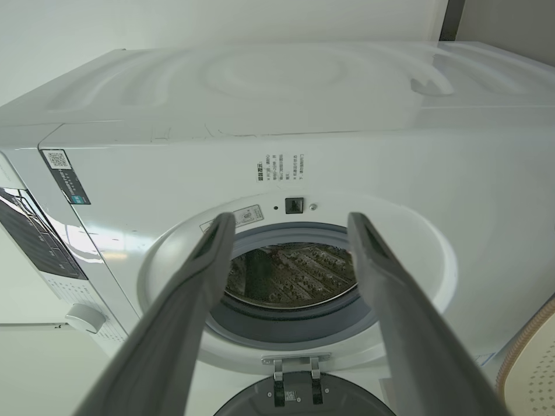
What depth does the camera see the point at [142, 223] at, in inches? Roughly 13.1 inches from the viewpoint.
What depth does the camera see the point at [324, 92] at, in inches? Roughly 14.7 inches from the viewpoint.
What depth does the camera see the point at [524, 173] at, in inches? Roughly 12.1 inches from the viewpoint.
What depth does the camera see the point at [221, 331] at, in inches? Roughly 20.8 inches from the viewpoint.
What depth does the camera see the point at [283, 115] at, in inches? Roughly 12.2 inches from the viewpoint.
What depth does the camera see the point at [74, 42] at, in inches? Roughly 28.0 inches from the viewpoint.
